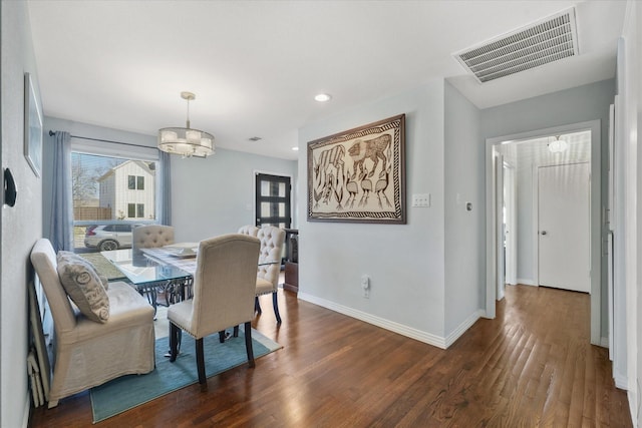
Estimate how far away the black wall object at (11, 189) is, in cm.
102.2
